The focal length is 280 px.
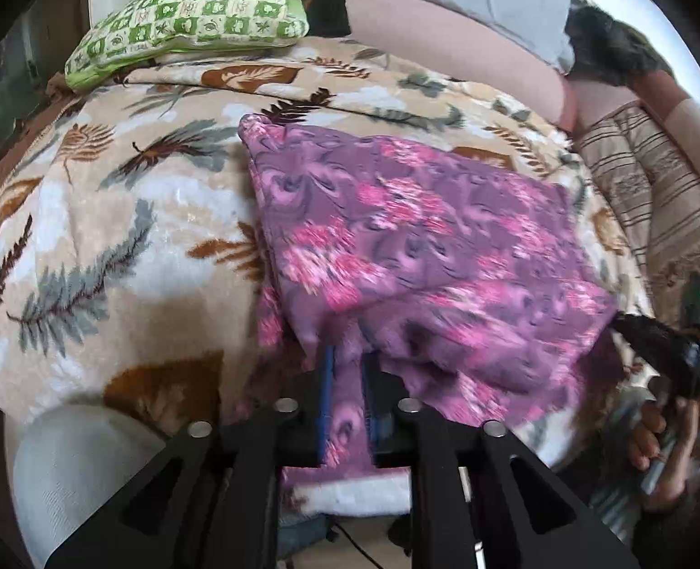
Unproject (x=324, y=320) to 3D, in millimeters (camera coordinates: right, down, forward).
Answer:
(-14, 19, 150)

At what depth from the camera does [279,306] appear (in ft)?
0.50

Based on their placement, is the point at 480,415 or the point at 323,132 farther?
the point at 323,132

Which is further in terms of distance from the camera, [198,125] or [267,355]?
[198,125]

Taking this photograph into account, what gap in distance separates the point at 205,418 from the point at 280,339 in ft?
0.23

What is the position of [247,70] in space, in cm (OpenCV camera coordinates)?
(-16.0, -34.1, 32.6)

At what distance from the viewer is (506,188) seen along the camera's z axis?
0.26 metres

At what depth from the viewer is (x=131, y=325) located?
14.3 cm

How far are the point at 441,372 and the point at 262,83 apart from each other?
1.351 feet

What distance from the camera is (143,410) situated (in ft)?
0.42

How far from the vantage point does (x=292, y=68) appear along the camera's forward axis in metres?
0.36

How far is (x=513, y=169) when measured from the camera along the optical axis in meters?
0.38

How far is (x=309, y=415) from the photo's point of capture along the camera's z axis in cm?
7.5

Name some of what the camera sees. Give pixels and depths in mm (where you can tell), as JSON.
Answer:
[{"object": "striped cushion", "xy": [642, 180]}, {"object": "leaf-print blanket", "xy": [134, 243], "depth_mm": 165}, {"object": "green patterned pillow", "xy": [188, 30]}, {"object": "purple floral garment", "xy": [419, 243], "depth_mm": 189}]

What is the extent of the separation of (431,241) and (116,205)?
0.879 ft

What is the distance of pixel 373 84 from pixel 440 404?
0.48 m

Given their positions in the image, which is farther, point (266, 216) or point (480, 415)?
point (266, 216)

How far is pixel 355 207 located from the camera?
0.610 ft
